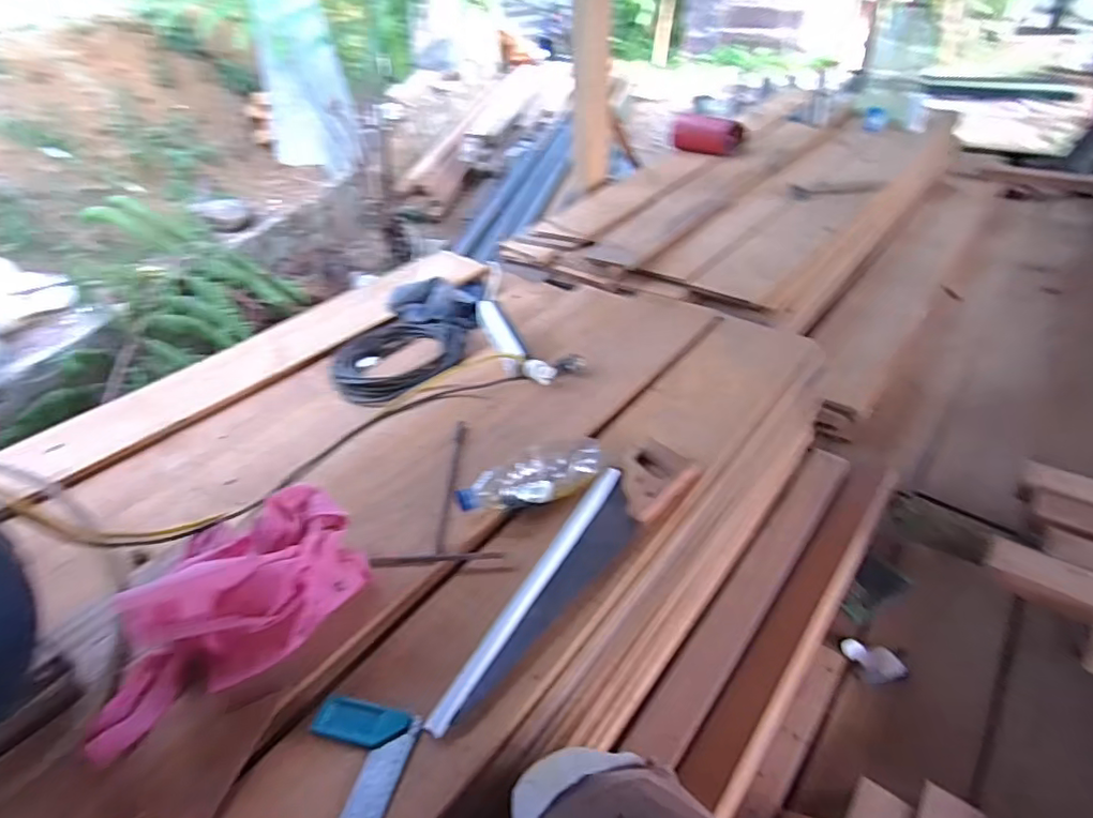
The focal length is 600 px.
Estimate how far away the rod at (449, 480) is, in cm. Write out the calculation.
Opposite edges: (462, 421), (440, 554)
True span ≈ 20.2 cm
Span in the image = sqrt((462 - 440)^2 + (554 - 421)^2) = 135 px
Depth = focal length * true span / span in the image = 600 * 20.2 / 135 = 89.8 cm
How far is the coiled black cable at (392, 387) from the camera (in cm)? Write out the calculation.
Opposite edges: (336, 390), (463, 327)
True span ≈ 30.4 cm
Span in the image = sqrt((463 - 336)^2 + (390 - 327)^2) = 142 px
Depth = focal length * true span / span in the image = 600 * 30.4 / 142 = 128.5 cm
